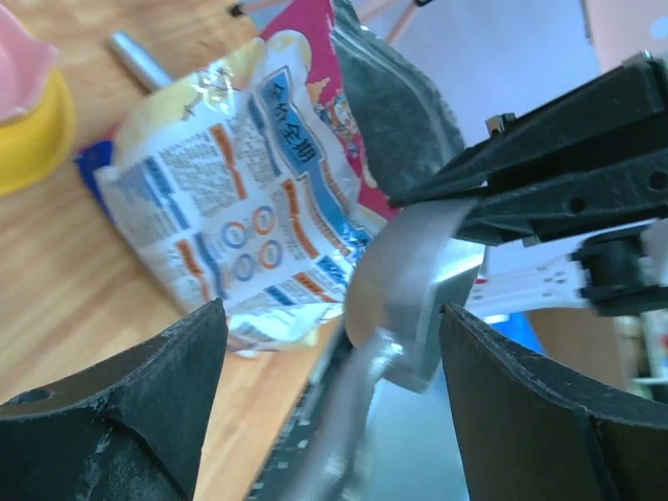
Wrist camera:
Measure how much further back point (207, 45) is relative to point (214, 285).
9.5 in
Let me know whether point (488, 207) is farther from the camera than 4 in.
yes
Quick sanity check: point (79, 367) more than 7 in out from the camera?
yes
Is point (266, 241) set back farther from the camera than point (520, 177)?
yes
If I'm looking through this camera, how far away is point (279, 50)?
13.1 in
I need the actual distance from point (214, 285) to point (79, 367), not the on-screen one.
5.7 in
